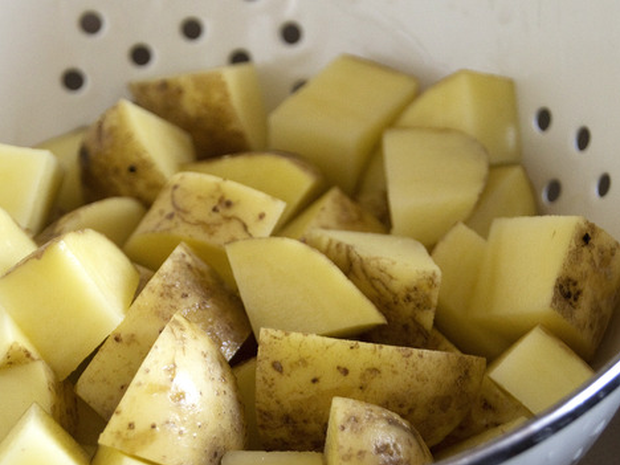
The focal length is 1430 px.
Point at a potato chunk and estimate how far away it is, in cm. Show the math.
Position in the image: (357, 376)
Endpoints: (256, 387), (478, 384)
Span in pixels = √((478 − 256)² + (387 − 384)²) = 222 px
Real span ≈ 5.0 cm
Distance from the camera = focal length × real span / span in pixels = 1430 × 5.0 / 222 = 32.2 cm
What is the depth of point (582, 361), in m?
0.318
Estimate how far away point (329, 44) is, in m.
0.396
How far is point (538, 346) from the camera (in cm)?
31.7
